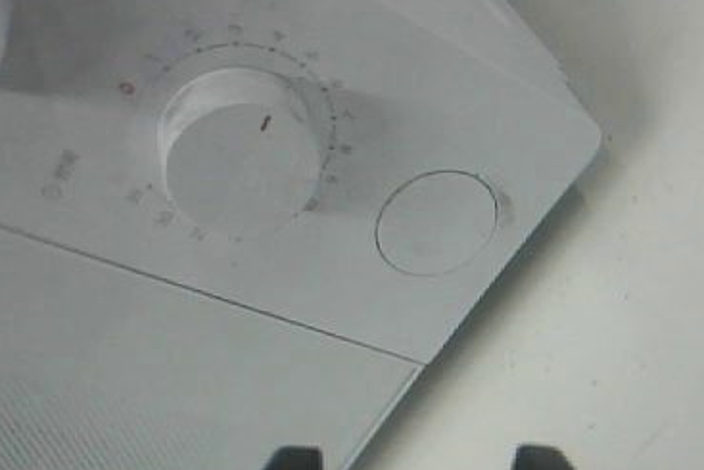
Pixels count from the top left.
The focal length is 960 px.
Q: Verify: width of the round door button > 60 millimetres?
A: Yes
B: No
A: B
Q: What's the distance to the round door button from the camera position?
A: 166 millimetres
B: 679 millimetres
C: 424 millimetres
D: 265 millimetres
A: D
